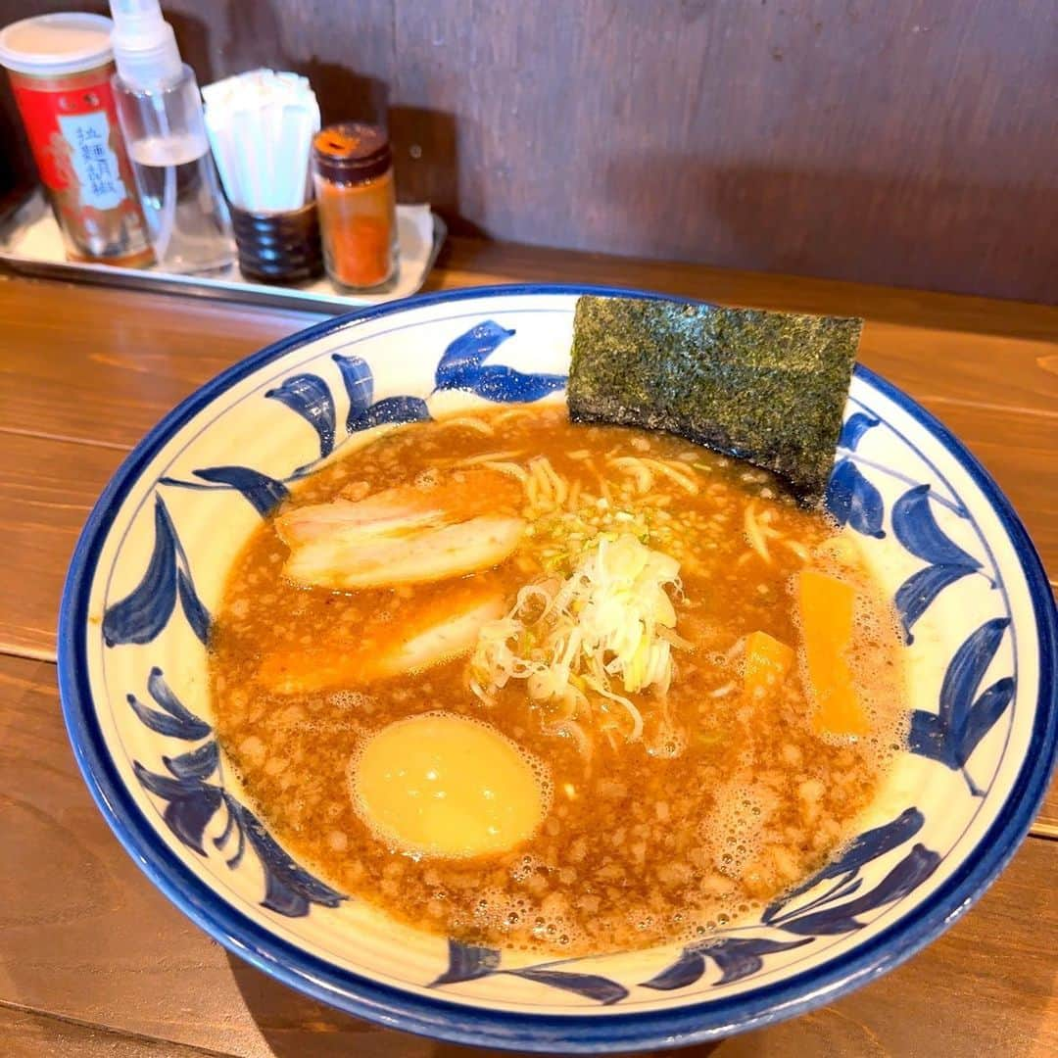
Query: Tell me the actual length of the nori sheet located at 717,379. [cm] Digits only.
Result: 9
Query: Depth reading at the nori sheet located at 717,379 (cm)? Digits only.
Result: 51
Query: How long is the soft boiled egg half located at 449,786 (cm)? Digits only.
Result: 6
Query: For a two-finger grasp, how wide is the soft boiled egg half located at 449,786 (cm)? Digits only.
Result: 4
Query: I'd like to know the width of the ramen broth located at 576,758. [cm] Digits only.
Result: 21
